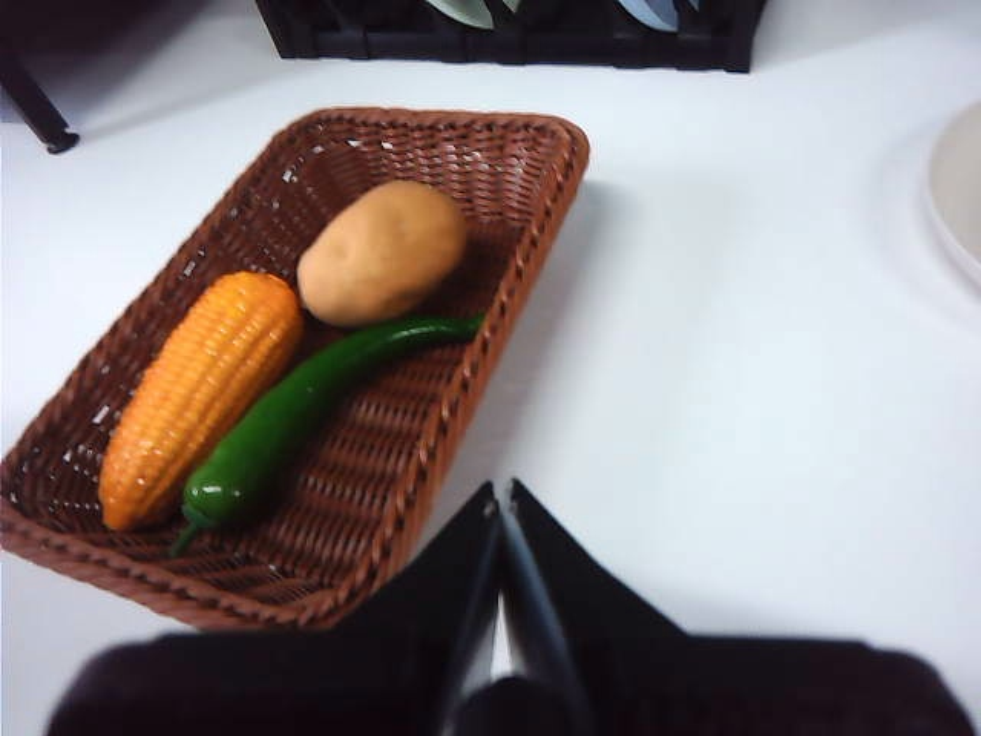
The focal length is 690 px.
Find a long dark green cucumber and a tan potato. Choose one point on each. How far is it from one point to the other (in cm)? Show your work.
Long dark green cucumber: at (299, 411), depth ≈ 31.6 cm
Tan potato: at (380, 250), depth ≈ 32.7 cm
Difference in the image plane ≈ 8.3 cm
Depth difference = 32.7 - 31.6 = 1.1 cm
Total distance = sqrt(difference in the image plane^2 + depth difference^2) = sqrt(8.3^2 + 1.1^2) = 8.4 cm
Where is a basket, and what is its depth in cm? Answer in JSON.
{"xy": [506, 276], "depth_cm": 31.0}
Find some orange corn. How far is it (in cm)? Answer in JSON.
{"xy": [201, 391], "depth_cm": 31.4}
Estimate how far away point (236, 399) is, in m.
0.323
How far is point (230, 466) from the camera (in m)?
0.296
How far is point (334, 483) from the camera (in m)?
0.319
